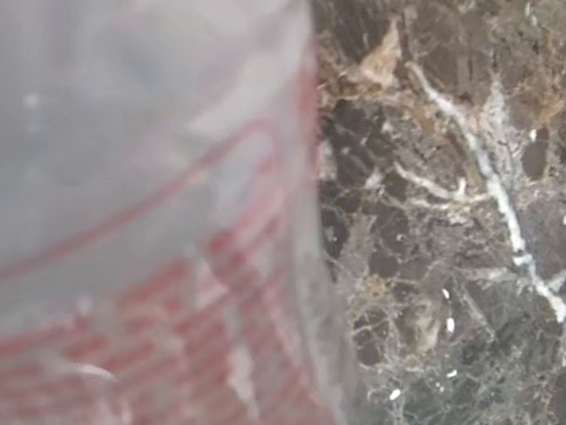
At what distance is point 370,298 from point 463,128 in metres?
0.05

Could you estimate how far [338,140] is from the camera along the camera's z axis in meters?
0.14

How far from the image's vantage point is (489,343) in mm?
211

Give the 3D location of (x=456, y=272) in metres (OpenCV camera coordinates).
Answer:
(0.053, 0.017, 0.184)

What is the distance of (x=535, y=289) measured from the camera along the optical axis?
222 millimetres

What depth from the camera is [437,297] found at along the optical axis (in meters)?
0.18

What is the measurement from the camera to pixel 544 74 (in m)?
0.18

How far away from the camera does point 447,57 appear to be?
0.499 ft

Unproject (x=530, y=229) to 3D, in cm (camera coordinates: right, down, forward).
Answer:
(8.5, 0.4, 20.7)

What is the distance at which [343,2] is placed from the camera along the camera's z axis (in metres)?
0.12

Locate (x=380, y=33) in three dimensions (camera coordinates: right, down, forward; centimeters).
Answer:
(2.3, -4.2, 13.4)

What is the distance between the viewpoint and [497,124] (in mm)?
176

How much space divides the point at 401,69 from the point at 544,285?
12.3 centimetres

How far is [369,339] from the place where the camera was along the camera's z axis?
16.6 cm
